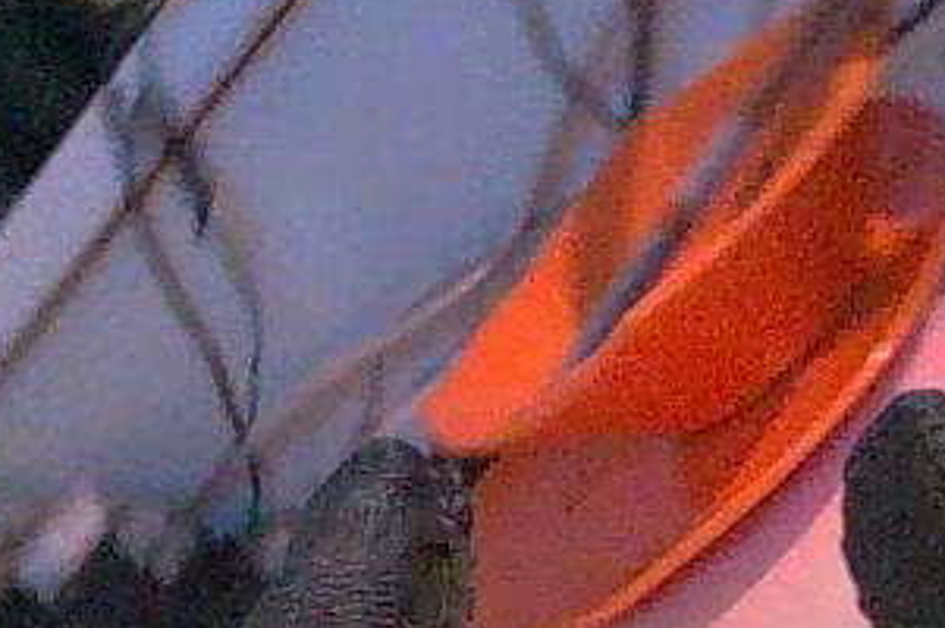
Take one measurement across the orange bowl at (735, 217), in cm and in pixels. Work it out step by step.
Physical size ~ 13.6 cm
Edge pixels: (570, 437), (869, 41)
Size in pixels = sqrt((869 - 570)**2 + (437 - 41)**2) = 496 px
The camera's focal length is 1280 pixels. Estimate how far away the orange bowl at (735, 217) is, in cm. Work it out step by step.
Distance = focal length * physical size / size in pixels = 1280 * 13.6 / 496 = 35.1 cm
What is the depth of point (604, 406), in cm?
34.3
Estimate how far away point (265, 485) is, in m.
0.648
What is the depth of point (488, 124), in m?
0.549
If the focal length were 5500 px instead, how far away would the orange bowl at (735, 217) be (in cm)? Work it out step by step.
Distance = focal length * physical size / size in pixels = 5500 * 13.6 / 496 = 150.8 cm
